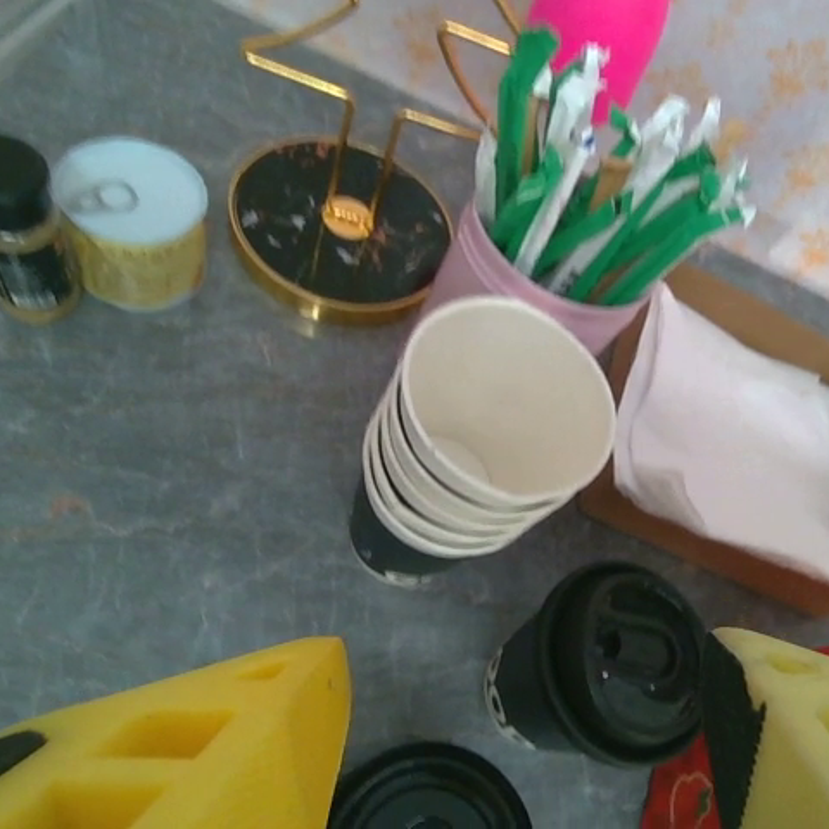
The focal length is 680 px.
Best lateral move for the gripper to line up with the pink cup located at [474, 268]: left.
From the jaws, the black lid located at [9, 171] is off to the left as seen in the photo.
